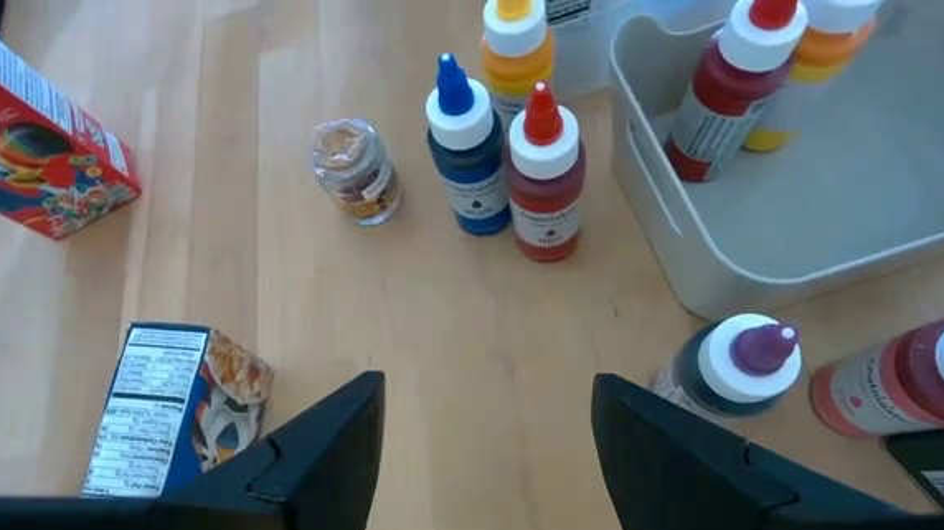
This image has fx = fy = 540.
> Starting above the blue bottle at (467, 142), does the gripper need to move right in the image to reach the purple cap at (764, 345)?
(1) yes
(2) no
1
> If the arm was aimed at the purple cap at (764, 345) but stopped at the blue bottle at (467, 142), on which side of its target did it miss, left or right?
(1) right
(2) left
2
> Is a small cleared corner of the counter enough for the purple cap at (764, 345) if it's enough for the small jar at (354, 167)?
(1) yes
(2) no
1
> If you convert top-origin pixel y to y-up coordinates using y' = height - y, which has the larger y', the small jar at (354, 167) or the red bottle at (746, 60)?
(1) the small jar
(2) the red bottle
2
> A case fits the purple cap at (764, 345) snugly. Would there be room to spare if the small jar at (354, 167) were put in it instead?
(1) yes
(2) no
2
